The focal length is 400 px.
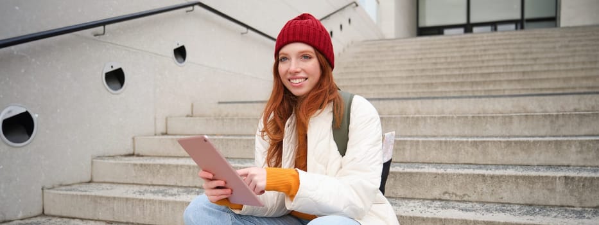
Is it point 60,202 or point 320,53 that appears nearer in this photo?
point 320,53

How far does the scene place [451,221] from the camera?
1836 mm

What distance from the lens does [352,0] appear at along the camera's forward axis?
921cm

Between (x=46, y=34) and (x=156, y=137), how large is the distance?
110 centimetres

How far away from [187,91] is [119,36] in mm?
931

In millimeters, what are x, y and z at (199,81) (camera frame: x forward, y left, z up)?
(3963, 1000, 311)

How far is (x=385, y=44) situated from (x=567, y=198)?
636 cm

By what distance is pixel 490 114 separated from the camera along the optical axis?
9.45ft

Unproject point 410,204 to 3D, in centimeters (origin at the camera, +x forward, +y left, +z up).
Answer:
(213, -60, -49)

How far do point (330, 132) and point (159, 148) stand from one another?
216 centimetres

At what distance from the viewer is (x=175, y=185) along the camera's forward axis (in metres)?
2.65

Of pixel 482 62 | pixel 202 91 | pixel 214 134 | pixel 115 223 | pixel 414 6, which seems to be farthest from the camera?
pixel 414 6

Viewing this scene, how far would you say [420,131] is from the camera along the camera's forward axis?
9.62 ft

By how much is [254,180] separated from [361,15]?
967 cm

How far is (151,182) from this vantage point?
2670 mm

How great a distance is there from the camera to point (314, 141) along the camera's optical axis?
1277 mm

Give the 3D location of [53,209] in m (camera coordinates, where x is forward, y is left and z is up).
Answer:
(2.37, 1.47, -0.58)

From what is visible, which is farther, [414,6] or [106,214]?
[414,6]

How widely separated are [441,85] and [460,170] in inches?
98.7

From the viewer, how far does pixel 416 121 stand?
9.65 ft

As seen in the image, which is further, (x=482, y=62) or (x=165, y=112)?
(x=482, y=62)

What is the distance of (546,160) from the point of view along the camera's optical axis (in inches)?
92.0

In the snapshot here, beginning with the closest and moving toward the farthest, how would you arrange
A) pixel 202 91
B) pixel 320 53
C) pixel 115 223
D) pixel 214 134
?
1. pixel 320 53
2. pixel 115 223
3. pixel 214 134
4. pixel 202 91
